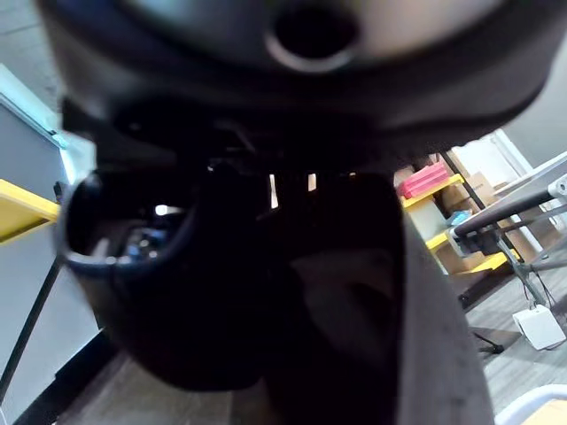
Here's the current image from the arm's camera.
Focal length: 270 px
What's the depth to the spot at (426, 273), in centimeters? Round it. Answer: Around 6 cm.
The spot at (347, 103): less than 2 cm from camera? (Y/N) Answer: N.
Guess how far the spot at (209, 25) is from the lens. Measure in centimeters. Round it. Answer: Around 4 cm.
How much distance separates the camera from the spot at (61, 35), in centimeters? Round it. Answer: Around 4 cm.
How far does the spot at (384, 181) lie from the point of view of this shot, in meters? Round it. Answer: Around 0.06 m.
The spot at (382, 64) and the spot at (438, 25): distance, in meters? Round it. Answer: Around 0.01 m.
